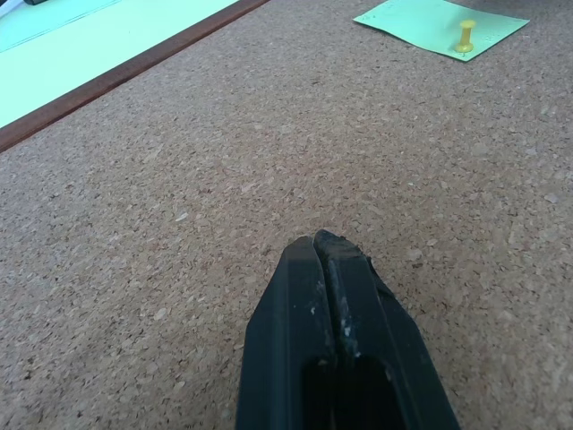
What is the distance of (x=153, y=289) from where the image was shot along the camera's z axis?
0.352 feet

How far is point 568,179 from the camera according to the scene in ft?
0.368

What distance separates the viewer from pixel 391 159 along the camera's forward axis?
0.129 m

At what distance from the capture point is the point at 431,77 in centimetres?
15.8

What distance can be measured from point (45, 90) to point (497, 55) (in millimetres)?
252

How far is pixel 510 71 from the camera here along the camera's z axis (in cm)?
15.3

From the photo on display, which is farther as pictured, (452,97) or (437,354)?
(452,97)

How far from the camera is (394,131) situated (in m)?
0.138

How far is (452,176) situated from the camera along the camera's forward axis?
4.70 inches

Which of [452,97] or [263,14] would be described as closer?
[452,97]

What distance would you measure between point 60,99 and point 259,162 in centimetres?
13.3

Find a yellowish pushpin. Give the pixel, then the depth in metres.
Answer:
(465,34), 0.164 metres

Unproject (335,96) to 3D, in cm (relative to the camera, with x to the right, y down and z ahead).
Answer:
(2.2, -5.4, 15.8)

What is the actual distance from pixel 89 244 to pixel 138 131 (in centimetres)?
6.3

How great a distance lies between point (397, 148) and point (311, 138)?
0.034 m

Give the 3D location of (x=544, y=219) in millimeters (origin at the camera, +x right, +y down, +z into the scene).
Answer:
(78, 1, 104)

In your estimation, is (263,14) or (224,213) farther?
(263,14)

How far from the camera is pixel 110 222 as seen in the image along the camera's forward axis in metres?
0.127
